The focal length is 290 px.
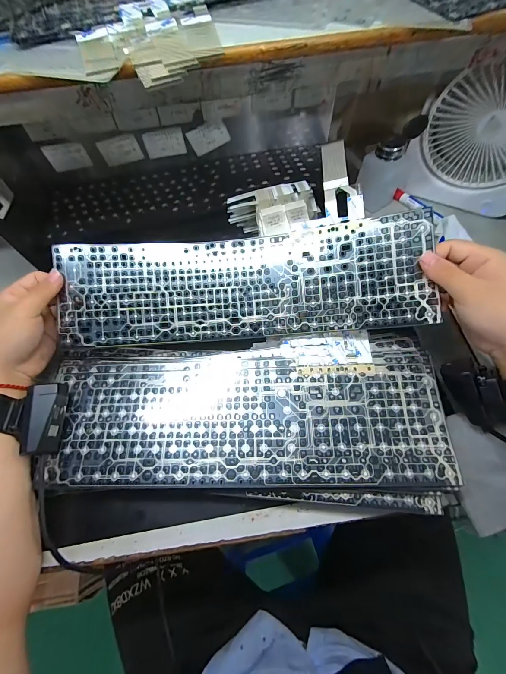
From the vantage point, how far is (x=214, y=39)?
0.245 metres

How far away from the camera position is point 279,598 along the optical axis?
51.6 centimetres

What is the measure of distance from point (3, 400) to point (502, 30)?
58.2 cm

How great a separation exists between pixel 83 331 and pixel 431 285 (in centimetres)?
38.9

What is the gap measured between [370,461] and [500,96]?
1.554ft

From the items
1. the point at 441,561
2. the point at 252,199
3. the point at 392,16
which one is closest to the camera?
the point at 392,16

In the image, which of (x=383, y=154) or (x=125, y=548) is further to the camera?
(x=383, y=154)

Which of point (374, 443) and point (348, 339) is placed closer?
point (374, 443)

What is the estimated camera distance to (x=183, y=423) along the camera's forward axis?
313mm

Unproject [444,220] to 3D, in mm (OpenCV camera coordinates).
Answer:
(294, -178, 440)

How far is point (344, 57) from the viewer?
0.839 feet

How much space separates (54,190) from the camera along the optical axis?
0.465 m

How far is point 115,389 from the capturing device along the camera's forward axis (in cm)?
33.6

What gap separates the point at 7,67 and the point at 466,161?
56.3 cm

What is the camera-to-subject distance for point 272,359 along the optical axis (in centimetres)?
33.3

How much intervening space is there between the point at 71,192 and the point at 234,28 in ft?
1.179

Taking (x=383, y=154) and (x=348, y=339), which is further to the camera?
(x=383, y=154)

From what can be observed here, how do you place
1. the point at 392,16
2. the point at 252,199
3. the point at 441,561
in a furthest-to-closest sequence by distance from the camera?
the point at 441,561 → the point at 252,199 → the point at 392,16

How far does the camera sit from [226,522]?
30.1 centimetres

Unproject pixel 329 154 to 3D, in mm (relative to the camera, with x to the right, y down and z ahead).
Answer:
(92, -219, 345)

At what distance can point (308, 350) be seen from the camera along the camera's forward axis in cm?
33.4

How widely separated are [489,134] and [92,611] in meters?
0.993

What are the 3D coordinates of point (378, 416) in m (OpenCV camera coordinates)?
(0.132, 0.084, 0.303)
